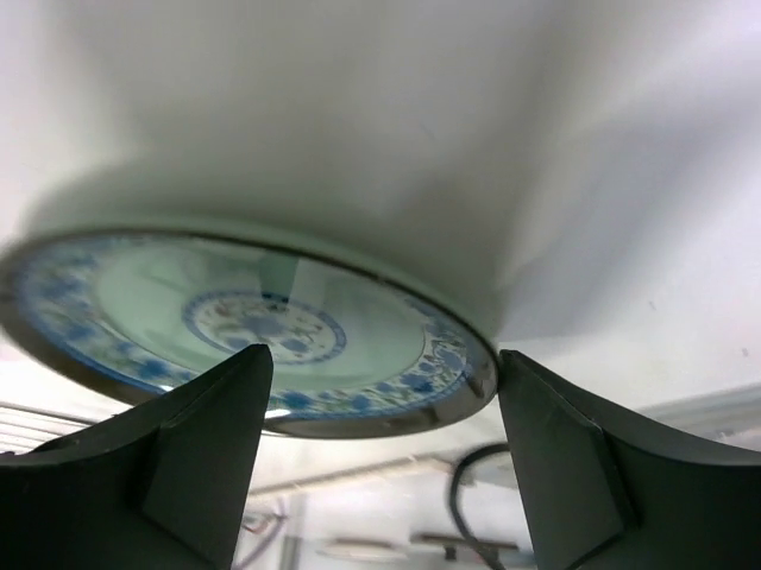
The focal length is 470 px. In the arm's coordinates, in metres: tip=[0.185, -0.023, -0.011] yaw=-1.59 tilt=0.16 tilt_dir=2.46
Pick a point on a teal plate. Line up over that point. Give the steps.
Teal plate: pixel (238, 321)
Spot straight below the gripper: (382, 344)
Gap right in the image ≈ -0.044 m
Gap up in the image ≈ 0.010 m
Image right, in the arm's axes = (cos(yaw), sin(yaw)) = (cos(-1.59), sin(-1.59)) = (-0.019, -1.000)
Image up, in the arm's axes = (-sin(yaw), cos(yaw)) = (1.000, -0.019)
Move = gap right * image right + gap up * image up = -0.044 * (-0.019, -1.000) + 0.010 * (1.000, -0.019) = (0.011, 0.044) m
Goal = tip + move = (0.185, -0.023) + (0.011, 0.044) = (0.196, 0.021) m
Distance to move = sqrt(0.011^2 + 0.044^2) = 0.045 m
Lined up before the move (within 0.02 m)? 0.045 >= 0.02, so no
